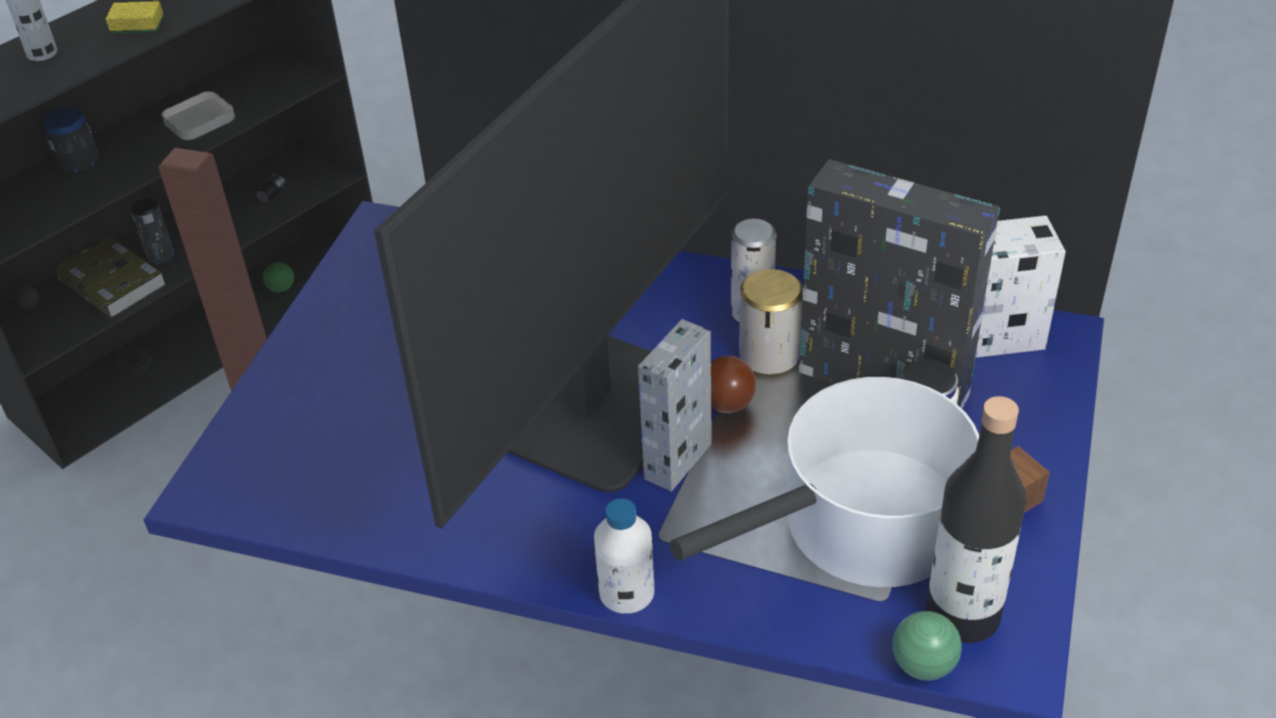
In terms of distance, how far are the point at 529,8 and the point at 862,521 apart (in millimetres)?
922

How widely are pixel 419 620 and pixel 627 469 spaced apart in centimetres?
108.9

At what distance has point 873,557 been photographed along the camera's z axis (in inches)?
59.84

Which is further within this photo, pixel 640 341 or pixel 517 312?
pixel 640 341

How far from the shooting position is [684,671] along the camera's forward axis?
8.334 feet

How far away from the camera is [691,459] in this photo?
1.675 metres

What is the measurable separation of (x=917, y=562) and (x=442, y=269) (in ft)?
1.912

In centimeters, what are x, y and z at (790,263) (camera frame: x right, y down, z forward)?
(22.7, -14.2, 220.7)

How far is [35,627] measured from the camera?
8.738ft

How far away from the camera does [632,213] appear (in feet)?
5.374

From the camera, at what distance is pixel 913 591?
155.0 cm

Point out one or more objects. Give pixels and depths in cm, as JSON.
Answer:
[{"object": "pot", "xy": [865, 470], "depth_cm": 166.6}, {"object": "bottle", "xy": [979, 529], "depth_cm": 138.0}]

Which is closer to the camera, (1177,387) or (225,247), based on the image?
(225,247)

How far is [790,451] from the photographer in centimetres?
154.2

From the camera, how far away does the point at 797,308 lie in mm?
1729

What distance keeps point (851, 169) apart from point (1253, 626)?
4.679 feet

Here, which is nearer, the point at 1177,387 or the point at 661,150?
the point at 661,150

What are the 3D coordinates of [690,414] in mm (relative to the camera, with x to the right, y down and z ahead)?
(57, 60, 1624)
